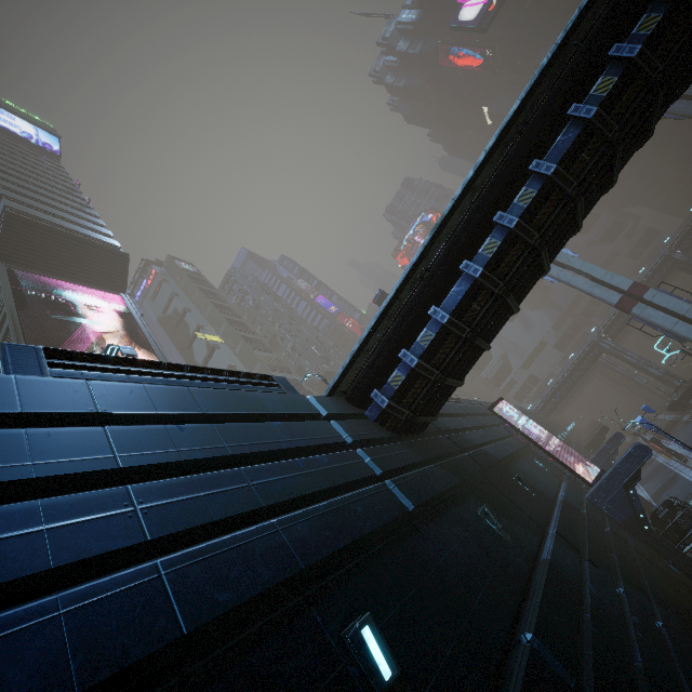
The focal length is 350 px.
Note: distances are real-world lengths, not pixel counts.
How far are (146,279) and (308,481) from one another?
80646 millimetres

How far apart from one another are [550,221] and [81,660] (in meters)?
10.3

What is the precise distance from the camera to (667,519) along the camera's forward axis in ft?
56.7

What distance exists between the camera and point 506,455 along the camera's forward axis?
15078 millimetres

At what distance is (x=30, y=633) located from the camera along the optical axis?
2383 millimetres

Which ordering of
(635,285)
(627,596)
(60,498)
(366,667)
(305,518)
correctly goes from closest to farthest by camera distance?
(60,498) < (366,667) < (305,518) < (627,596) < (635,285)

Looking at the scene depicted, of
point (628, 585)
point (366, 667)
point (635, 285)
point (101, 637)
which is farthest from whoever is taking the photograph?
point (635, 285)

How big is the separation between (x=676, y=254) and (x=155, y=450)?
61.9 metres

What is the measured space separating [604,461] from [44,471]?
32570mm

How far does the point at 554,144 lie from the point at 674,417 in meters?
50.0

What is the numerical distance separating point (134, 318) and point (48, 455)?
3196cm

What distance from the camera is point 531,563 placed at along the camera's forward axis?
26.3ft

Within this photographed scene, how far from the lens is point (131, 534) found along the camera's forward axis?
10.9 ft

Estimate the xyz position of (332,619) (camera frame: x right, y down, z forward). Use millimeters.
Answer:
(-156, 3150, 3992)

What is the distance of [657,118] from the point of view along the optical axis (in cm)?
883

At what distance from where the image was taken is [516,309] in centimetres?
973

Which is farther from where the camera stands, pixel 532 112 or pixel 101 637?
pixel 532 112

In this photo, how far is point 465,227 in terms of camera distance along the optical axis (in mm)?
8516

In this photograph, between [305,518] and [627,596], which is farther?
[627,596]

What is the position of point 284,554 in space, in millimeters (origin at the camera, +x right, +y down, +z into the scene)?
(-728, 2481, 4125)

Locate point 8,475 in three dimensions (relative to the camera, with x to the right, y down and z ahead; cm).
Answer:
(-309, 118, 316)

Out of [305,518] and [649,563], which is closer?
[305,518]

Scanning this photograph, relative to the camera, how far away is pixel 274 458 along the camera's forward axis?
5.82 meters
